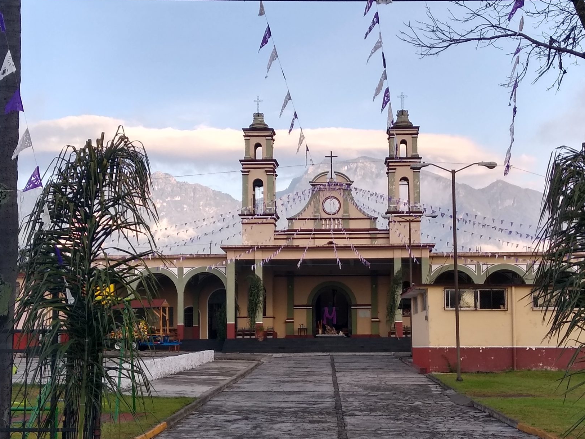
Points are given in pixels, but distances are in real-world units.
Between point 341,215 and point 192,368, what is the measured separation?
21145 millimetres

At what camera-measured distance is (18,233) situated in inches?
360

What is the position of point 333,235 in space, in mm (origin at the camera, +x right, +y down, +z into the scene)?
(2365, 924, 51858)

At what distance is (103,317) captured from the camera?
800 centimetres

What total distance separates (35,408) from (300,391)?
16046mm

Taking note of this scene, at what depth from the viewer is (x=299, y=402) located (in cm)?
2096

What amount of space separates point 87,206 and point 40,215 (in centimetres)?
43

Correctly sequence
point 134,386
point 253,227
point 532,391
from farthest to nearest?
point 253,227 → point 532,391 → point 134,386

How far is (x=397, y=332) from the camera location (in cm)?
5169

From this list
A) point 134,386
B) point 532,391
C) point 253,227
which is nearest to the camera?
point 134,386

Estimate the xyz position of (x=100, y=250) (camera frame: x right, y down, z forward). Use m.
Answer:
(-1.79, 0.29, 8.40)

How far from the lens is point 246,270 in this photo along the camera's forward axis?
5363 centimetres

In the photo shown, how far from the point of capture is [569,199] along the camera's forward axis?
8307 mm

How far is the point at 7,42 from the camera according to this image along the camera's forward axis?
941cm

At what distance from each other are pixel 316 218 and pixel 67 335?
4540cm

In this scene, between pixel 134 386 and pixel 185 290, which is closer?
pixel 134 386

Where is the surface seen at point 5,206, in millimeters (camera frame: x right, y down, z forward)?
(-3067, -141, 9621)

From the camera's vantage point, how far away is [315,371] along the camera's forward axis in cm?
3316

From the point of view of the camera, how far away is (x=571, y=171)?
841cm

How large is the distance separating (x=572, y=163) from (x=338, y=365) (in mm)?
29704

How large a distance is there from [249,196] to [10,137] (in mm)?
42070

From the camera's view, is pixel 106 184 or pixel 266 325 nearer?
pixel 106 184

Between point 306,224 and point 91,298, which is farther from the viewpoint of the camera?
point 306,224
